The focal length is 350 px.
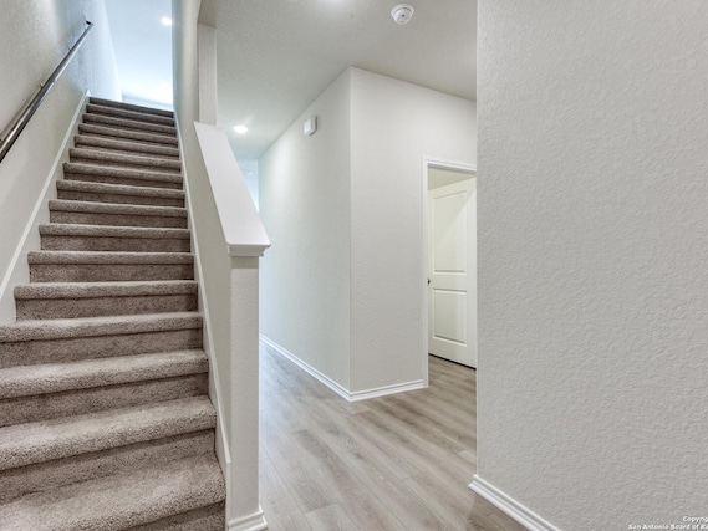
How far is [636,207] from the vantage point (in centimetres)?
110

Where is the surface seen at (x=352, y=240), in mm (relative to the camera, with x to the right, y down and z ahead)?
(-16, -195, 2749)

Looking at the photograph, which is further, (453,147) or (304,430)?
(453,147)

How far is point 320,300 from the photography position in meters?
3.24

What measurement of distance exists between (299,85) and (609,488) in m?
3.22

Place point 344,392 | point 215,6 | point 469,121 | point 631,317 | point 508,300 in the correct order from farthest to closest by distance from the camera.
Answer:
point 469,121
point 344,392
point 215,6
point 508,300
point 631,317

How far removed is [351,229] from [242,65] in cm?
154

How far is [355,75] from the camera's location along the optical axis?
9.11 ft

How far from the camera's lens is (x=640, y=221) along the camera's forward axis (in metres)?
1.09

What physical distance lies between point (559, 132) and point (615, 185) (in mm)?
288

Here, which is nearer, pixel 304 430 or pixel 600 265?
pixel 600 265

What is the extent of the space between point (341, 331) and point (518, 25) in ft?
7.28

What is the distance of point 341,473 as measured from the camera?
5.82 feet

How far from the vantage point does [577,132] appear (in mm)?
1246

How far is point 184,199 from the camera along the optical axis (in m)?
2.73

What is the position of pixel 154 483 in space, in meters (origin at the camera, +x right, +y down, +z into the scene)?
(-0.76, 0.83, 1.30)

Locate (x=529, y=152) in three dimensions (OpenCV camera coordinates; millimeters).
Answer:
(678, -440, 1399)

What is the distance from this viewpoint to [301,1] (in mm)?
2065

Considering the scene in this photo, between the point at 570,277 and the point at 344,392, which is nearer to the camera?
the point at 570,277

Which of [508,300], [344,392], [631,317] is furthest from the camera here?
[344,392]

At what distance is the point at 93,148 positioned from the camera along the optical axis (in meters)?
2.98

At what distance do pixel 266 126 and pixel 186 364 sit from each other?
3052mm

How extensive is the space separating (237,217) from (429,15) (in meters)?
1.83
